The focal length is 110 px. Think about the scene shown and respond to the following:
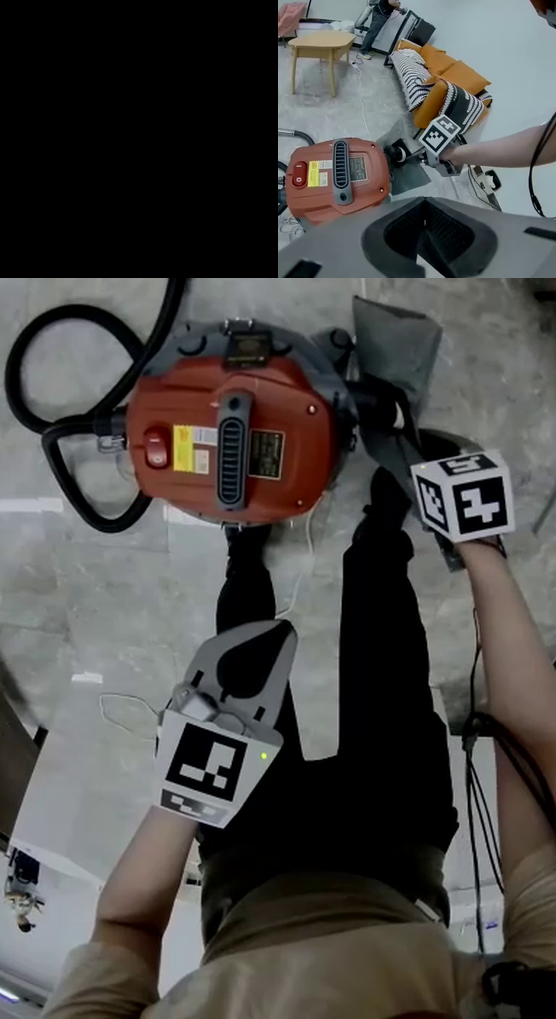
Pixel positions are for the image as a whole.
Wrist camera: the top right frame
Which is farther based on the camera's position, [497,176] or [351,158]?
[497,176]

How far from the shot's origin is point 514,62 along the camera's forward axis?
0.77 metres

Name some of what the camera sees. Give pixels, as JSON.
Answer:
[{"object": "wooden table", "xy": [321, 44]}, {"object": "sofa", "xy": [443, 77]}]

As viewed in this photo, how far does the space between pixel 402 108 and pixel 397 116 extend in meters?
0.16

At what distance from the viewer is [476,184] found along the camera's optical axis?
0.88 meters

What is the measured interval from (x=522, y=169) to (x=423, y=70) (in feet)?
4.92

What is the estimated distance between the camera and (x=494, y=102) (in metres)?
1.00

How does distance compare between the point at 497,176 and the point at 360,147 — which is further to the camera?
the point at 497,176

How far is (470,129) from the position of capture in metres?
1.25

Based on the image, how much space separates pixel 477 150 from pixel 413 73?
1.05 metres

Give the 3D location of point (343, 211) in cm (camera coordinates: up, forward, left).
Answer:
(-14.2, 17.6, 14.8)

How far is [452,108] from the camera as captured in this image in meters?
0.75

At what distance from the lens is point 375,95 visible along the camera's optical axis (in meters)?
1.19

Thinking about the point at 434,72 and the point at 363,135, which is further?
the point at 434,72

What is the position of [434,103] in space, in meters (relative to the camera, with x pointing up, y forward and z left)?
(0.242, 0.741, -0.119)

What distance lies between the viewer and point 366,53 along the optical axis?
6.034 feet

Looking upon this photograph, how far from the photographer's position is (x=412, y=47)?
152.5 cm

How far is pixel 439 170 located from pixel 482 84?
101.7 cm
